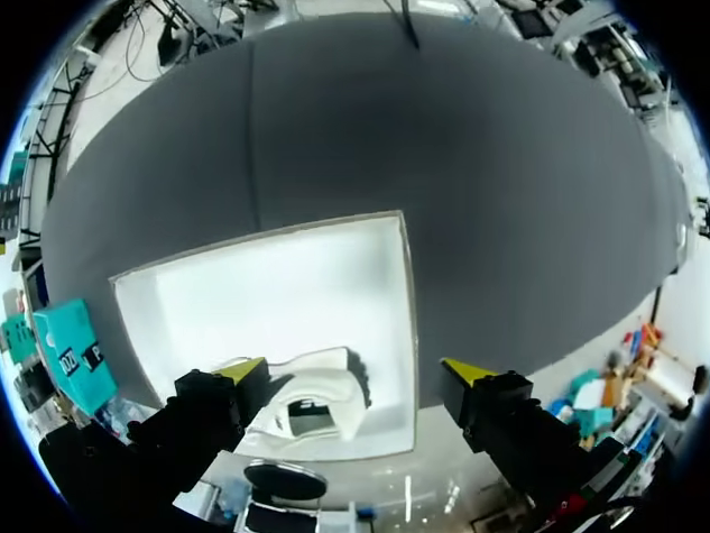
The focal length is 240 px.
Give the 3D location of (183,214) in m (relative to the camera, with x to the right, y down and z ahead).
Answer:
(-0.251, -0.077, 0.275)

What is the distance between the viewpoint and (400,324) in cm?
30.5

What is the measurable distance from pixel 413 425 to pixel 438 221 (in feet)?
0.836

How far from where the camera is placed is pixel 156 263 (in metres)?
0.286

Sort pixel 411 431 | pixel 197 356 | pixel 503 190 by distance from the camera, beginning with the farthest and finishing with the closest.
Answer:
pixel 197 356, pixel 503 190, pixel 411 431

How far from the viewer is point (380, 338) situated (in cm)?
30.8

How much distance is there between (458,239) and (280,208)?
22.9cm

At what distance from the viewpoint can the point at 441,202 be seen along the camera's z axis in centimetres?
27.9

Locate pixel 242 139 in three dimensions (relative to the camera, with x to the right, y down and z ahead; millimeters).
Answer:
(-151, -172, 261)

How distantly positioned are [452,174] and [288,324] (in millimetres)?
294

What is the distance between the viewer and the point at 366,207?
279 mm

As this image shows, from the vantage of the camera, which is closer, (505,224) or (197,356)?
(505,224)

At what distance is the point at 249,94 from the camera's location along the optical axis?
0.248 meters

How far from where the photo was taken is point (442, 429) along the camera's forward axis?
35.5cm

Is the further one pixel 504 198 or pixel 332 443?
pixel 504 198

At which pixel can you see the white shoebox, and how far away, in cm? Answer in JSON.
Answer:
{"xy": [277, 302], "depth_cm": 29.9}

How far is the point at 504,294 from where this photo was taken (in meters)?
0.300

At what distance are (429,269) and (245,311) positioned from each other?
254 mm
